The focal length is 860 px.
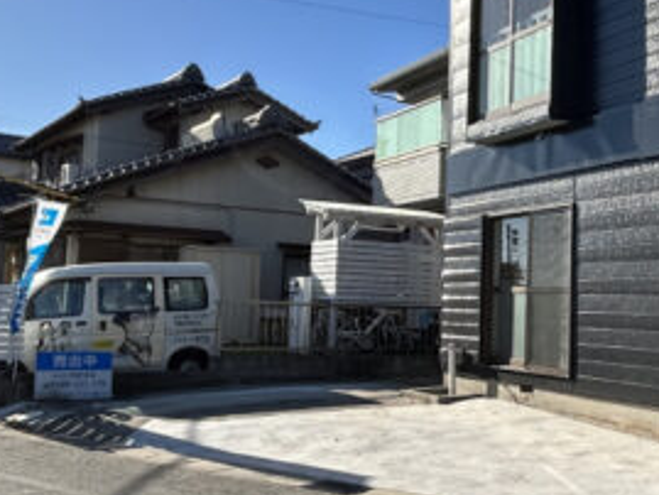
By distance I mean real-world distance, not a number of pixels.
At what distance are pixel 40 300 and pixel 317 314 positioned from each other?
13.5ft

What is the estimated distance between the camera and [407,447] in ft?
26.3

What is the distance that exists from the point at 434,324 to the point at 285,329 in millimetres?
2639

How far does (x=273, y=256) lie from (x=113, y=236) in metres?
3.78

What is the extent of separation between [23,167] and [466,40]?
2748cm

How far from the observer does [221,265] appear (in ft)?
65.5

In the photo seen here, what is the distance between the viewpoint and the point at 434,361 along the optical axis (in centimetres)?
1377

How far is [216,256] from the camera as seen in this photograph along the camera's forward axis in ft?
65.6

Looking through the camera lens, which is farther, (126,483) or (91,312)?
(91,312)

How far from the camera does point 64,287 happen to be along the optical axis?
12.9m

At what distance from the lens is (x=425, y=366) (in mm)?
13630

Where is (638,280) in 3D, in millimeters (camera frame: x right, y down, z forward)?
(3113, 336, 8264)

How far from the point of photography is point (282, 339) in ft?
51.0

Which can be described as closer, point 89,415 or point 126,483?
point 126,483

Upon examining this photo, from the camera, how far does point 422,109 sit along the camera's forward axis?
1682cm

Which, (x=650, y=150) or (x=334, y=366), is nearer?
(x=650, y=150)

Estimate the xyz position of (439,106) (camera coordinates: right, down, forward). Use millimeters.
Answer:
(2158, -2686, 16167)

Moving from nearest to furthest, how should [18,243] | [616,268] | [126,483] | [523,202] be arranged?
[126,483]
[616,268]
[523,202]
[18,243]

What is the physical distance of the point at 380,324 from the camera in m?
14.5

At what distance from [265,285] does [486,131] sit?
11.0m

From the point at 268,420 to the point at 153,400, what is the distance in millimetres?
2362

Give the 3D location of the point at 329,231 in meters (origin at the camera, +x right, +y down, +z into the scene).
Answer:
(0.09, -0.30, 16.13)

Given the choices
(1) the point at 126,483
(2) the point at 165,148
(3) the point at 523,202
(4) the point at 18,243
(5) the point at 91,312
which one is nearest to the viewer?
(1) the point at 126,483
